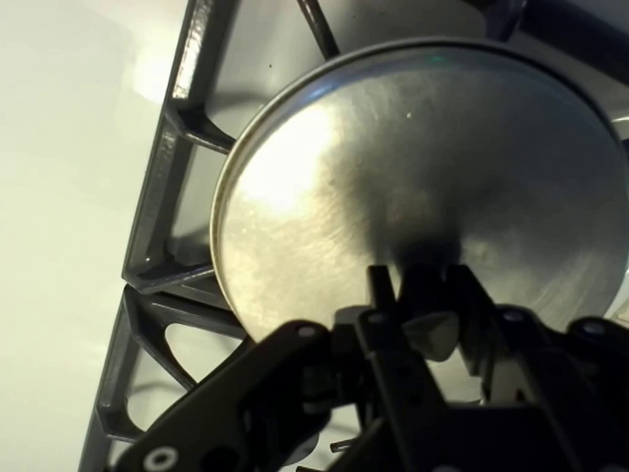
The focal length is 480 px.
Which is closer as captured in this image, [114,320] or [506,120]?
[506,120]

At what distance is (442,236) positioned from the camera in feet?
0.534

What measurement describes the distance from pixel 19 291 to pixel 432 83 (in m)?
0.293

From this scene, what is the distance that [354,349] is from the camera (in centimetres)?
12.1

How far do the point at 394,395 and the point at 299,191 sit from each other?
3.26 inches

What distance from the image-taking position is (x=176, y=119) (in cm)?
23.8

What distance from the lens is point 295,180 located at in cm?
15.4

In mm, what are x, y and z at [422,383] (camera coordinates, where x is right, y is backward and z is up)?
(21, -93, -29)

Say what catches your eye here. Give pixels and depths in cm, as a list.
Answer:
- lid (317, 242): 16.7 cm

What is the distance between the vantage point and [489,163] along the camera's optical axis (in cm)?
14.9

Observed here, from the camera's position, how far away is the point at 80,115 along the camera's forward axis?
258 millimetres

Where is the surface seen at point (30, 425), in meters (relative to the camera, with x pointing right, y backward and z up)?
(-0.215, -0.374, -0.144)

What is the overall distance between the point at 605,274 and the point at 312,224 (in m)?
0.106

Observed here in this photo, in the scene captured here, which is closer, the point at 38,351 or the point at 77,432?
the point at 38,351

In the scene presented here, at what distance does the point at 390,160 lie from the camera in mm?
149

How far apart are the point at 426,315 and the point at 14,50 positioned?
0.772 feet

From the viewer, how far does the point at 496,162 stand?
148 mm

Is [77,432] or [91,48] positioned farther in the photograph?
[77,432]
